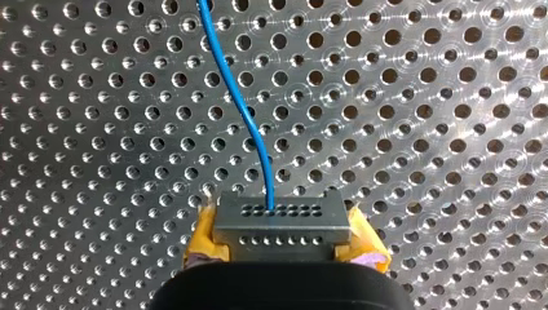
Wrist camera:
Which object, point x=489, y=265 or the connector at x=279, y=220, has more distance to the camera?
point x=489, y=265
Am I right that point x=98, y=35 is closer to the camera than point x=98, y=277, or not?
Yes.
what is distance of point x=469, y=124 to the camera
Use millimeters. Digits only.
218
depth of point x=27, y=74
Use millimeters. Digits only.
243
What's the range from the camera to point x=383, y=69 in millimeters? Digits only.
213
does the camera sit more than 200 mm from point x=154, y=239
Yes.
